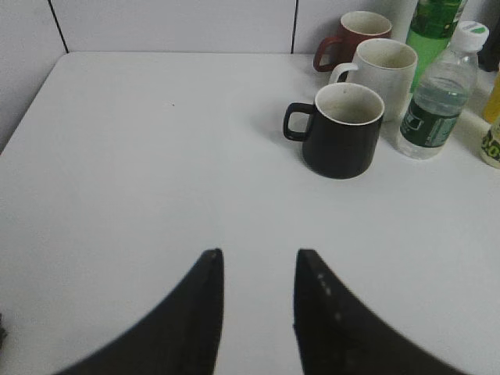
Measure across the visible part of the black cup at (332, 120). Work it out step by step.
Real size ~ 11.5 cm
Edges: (321, 173), (341, 83)
Size in the image = sqrt((341 - 321)**2 + (173 - 83)**2) = 92 px
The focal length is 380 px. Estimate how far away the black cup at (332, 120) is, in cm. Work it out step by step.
Distance = focal length * real size / size in the image = 380 * 11.5 / 92 = 47.5 cm
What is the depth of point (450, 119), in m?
0.458
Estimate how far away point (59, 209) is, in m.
0.434
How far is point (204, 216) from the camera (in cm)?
43.4
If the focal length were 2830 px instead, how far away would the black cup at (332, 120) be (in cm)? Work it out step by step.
Distance = focal length * real size / size in the image = 2830 * 11.5 / 92 = 353.8 cm
